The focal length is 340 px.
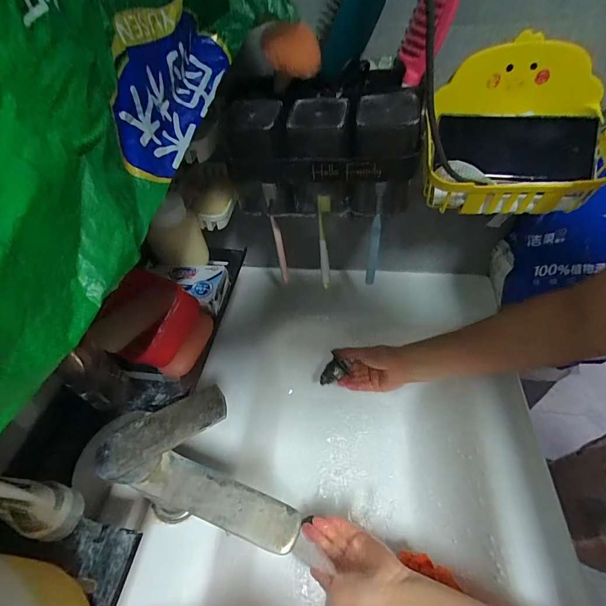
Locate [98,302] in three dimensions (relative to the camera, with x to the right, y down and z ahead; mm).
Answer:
(-87, 0, 146)

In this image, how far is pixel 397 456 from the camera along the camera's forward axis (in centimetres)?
56.7

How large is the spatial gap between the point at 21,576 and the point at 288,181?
391mm

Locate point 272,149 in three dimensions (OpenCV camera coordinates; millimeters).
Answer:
(-32, -164, 365)

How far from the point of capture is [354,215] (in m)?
0.43

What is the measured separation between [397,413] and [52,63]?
607mm

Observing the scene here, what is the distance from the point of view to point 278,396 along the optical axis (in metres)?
0.60

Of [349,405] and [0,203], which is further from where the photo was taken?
[349,405]

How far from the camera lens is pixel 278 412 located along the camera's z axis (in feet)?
1.96

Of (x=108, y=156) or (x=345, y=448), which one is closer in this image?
(x=108, y=156)

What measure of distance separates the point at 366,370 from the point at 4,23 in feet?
1.69

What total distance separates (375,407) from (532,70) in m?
0.51

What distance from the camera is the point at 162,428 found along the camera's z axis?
291mm

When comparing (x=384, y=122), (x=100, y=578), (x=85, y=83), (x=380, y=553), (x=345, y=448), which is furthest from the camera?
(x=345, y=448)

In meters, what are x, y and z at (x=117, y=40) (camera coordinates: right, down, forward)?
(-0.094, -0.132, 0.170)

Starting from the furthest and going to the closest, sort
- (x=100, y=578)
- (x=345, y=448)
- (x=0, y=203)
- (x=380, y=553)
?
1. (x=345, y=448)
2. (x=380, y=553)
3. (x=100, y=578)
4. (x=0, y=203)

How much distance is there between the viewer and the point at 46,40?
0.429 ft

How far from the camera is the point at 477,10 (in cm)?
36.0

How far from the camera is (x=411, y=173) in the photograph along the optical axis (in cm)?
37.1

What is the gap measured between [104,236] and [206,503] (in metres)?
0.24

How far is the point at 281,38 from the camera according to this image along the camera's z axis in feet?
1.11

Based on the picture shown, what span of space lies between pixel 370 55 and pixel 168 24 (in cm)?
30.8

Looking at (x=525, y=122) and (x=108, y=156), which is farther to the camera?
(x=525, y=122)
